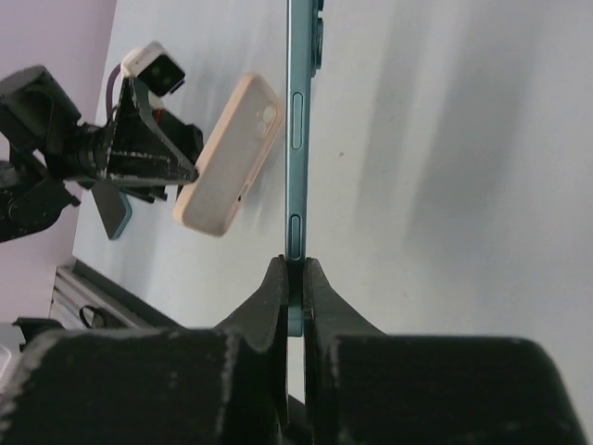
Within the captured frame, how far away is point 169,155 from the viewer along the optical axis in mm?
309

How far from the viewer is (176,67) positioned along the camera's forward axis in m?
0.389

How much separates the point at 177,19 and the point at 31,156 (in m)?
0.326

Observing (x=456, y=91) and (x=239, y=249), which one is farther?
(x=239, y=249)

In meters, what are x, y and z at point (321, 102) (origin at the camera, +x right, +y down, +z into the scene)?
(0.022, -0.125, 0.369)

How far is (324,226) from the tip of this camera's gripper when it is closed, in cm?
20.6

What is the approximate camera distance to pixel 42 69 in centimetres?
33.7

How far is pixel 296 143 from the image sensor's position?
0.385 feet

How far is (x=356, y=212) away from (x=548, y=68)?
0.178 meters

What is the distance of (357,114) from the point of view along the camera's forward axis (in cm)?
34.2

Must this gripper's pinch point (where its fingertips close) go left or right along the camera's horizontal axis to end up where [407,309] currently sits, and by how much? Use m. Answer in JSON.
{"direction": "right", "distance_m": 0.089}

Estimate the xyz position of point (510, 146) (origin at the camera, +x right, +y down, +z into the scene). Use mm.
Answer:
(152, -57, 260)

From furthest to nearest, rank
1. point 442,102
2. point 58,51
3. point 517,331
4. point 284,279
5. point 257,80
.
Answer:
point 58,51, point 257,80, point 442,102, point 517,331, point 284,279

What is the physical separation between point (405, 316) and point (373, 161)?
0.137 meters

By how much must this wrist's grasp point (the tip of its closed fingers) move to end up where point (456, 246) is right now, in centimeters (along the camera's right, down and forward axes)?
(12.1, 0.0, 12.8)

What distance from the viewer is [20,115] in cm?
33.2

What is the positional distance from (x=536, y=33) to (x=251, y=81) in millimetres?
219

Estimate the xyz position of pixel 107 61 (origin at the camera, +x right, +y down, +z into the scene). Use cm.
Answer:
(-37.3, -31.6, 69.4)

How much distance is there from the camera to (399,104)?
0.316m

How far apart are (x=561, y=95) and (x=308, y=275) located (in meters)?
0.238

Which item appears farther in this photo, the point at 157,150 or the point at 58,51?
the point at 58,51

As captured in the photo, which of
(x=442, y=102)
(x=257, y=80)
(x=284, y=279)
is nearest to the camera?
(x=284, y=279)

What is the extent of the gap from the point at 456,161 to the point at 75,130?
14.44 inches

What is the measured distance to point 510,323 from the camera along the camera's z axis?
25.0cm

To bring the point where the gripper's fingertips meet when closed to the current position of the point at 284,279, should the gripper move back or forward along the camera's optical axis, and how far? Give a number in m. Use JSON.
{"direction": "back", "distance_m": 0.032}

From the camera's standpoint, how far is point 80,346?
3.4 centimetres

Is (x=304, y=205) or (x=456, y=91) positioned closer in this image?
(x=304, y=205)
